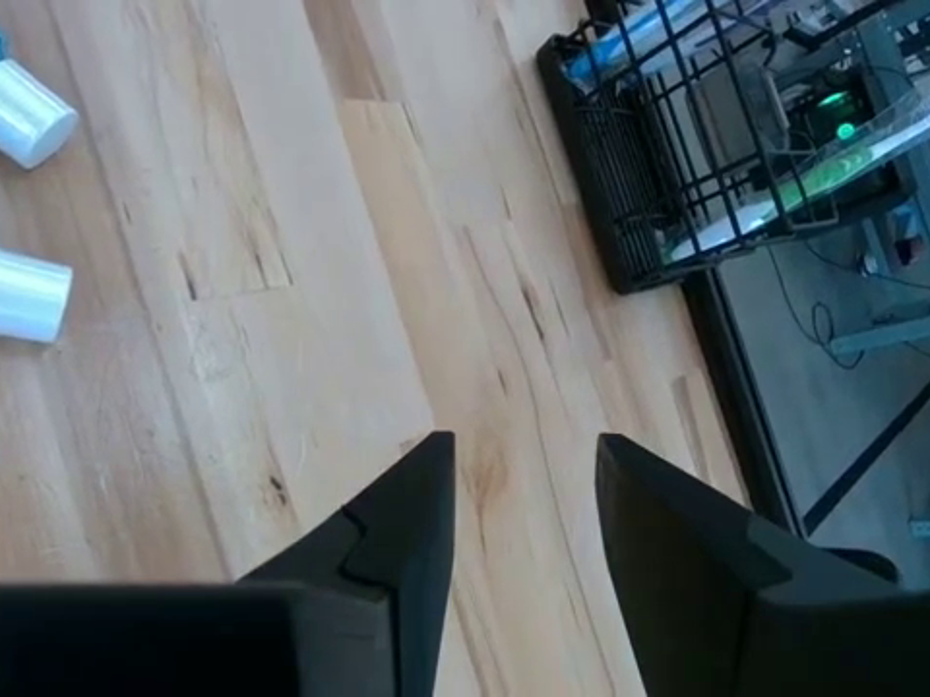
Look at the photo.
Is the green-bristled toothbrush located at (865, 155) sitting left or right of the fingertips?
Right
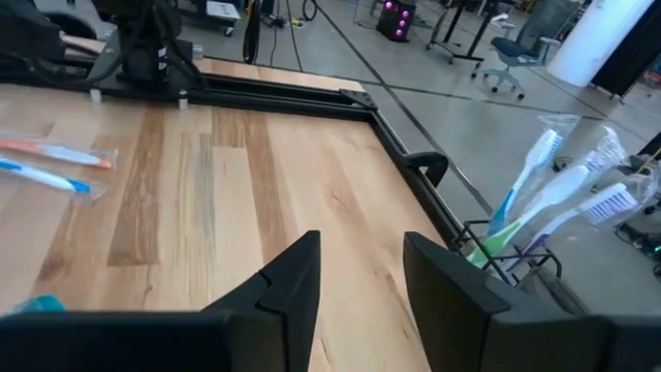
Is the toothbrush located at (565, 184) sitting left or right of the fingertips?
Right
